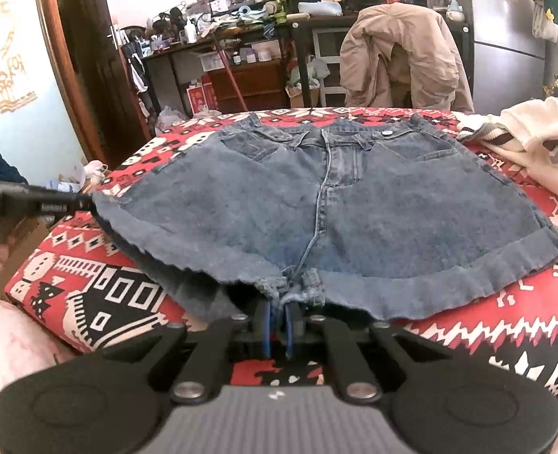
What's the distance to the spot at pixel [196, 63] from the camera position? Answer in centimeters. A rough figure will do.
~203 cm
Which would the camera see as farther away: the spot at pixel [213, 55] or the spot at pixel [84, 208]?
the spot at pixel [213, 55]
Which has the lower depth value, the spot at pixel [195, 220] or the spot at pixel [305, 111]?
the spot at pixel [195, 220]
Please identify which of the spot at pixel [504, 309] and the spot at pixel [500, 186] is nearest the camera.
the spot at pixel [504, 309]
